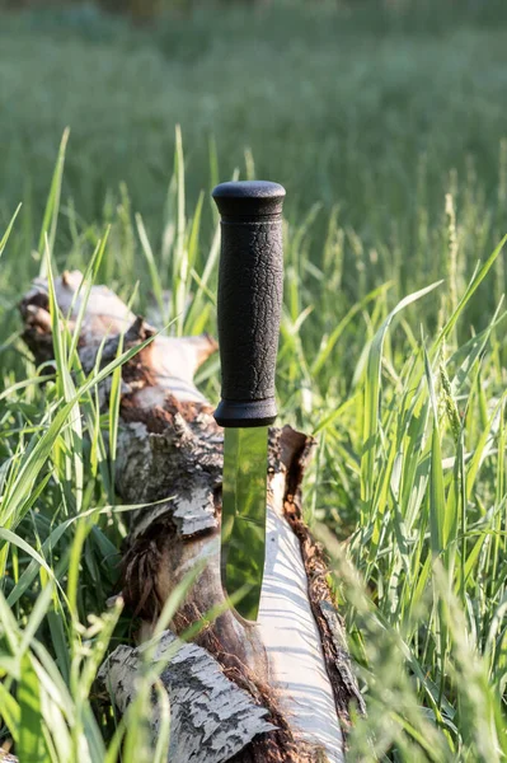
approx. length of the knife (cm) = 22.0
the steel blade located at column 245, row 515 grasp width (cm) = 2.1
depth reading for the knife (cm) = 79.6
